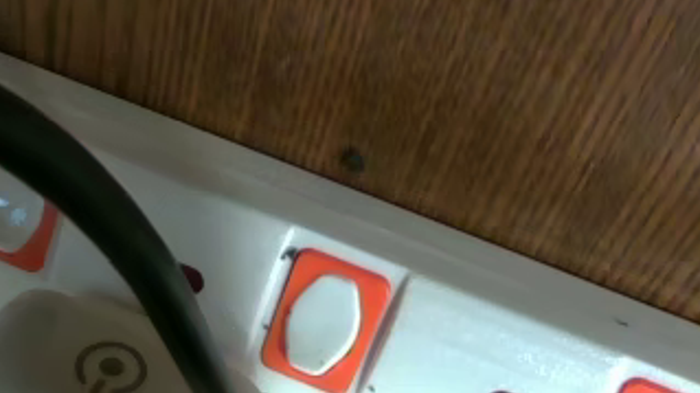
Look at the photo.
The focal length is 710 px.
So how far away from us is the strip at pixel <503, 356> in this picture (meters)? 0.110m
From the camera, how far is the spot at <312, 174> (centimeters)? 12.3cm
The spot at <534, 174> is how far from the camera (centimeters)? 11.9cm
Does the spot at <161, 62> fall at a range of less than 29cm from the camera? yep
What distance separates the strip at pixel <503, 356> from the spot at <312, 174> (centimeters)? 4.4cm
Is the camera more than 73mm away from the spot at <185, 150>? yep
